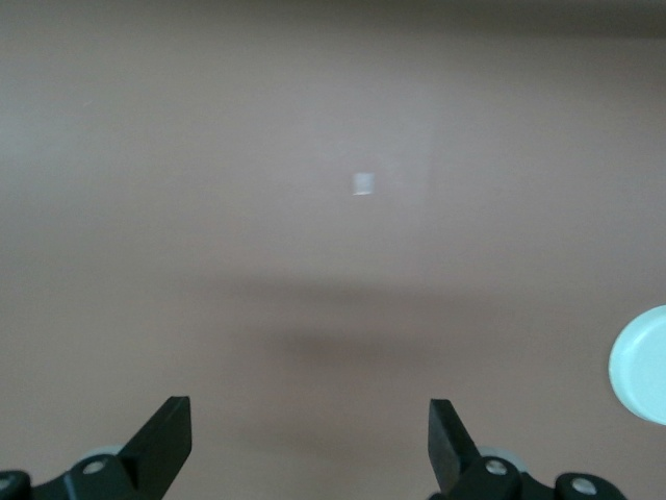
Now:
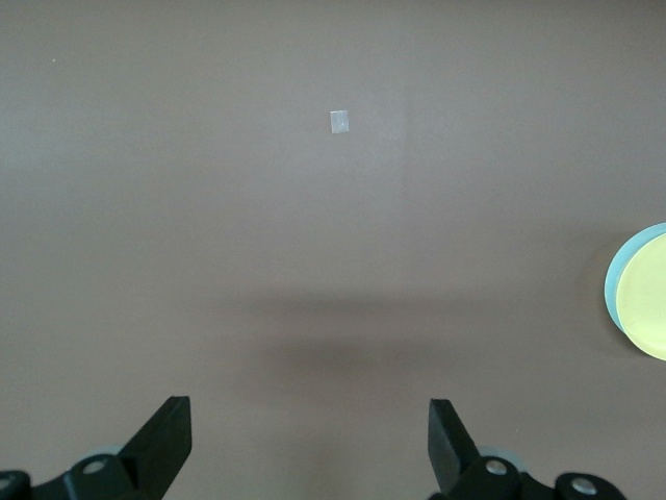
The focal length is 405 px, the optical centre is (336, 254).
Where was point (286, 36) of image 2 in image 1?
[315, 100]
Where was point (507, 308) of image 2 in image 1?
[511, 376]
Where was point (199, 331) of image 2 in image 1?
[207, 377]
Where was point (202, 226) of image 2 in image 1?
[218, 275]
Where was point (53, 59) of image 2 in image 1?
[85, 105]
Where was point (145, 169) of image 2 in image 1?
[166, 216]
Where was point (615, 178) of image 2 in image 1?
[623, 259]
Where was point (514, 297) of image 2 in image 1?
[519, 365]
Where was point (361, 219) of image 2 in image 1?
[375, 280]
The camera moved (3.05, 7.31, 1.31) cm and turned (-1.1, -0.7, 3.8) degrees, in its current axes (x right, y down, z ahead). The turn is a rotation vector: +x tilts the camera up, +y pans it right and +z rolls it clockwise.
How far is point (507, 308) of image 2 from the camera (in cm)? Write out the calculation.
Match in image 1: (511, 376)
Lens distortion: small
With the camera's turn undone = (511, 376) rotated by (1.1, 0.7, -3.8) degrees = (523, 356)
Disparity in y = 356 - 308 = 48 px
Pixels from centre = 356 - 254 = 102 px
Depth = (focal length * move down - pixels from centre * move ahead) / disparity = (405 * 7.31 - 102 * 1.31) / 48 = (2960.55 - 133.62) / 48 = 2826.93 / 48 = 58.9 cm
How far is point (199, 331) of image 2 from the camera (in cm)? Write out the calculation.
Match in image 1: (207, 377)
Lens distortion: small
With the camera's turn undone = (207, 377) rotated by (1.1, 0.7, -3.8) degrees = (221, 376)
Disparity in y = 376 - 331 = 45 px
Pixels from centre = 376 - 254 = 122 px
Depth = (focal length * move down - pixels from centre * move ahead) / disparity = (405 * 7.31 - 122 * 1.31) / 45 = (2960.55 - 159.82) / 45 = 2800.73 / 45 = 62.2 cm
